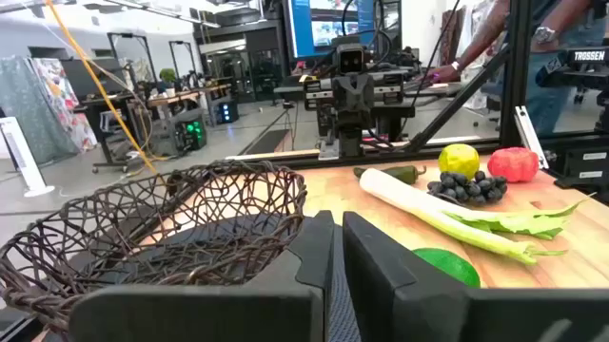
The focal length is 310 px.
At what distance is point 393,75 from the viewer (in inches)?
22.04

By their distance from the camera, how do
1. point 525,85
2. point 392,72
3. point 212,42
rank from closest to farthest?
point 392,72 → point 525,85 → point 212,42

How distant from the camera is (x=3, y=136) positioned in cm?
332.9

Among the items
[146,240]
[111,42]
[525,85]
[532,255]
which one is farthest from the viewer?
[111,42]

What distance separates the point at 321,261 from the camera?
70 millimetres

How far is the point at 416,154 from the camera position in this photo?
729 millimetres

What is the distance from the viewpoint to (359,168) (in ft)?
2.16

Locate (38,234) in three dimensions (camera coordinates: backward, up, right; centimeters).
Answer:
(-33.9, -6.7, -29.9)

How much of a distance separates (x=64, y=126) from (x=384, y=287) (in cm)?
593.6

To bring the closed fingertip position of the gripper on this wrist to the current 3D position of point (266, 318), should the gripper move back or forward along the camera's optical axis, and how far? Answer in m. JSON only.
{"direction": "back", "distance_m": 0.074}

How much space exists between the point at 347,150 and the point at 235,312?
2.391 feet

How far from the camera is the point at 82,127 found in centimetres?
486.0

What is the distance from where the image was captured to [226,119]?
5.97m

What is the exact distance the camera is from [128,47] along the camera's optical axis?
16.315 ft

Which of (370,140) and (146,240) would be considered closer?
(146,240)

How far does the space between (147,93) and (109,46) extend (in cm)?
136.7

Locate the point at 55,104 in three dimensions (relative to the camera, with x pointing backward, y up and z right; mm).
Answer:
(-4548, 1045, -3752)

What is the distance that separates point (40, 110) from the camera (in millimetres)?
4331

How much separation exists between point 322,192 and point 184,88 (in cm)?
540.9

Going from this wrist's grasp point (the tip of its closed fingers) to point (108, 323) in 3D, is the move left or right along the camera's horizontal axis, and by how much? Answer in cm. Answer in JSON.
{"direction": "left", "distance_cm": 3.3}

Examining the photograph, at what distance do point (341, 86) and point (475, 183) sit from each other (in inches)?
10.64

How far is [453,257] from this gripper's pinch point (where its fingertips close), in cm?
21.1

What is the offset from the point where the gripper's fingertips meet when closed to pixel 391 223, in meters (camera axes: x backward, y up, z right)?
(-0.359, -0.057, 0.118)

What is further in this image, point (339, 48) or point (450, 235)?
point (339, 48)

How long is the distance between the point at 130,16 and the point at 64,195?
10.884 ft

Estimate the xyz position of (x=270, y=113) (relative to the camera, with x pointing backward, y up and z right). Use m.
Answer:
(-6.122, 1.200, -0.721)
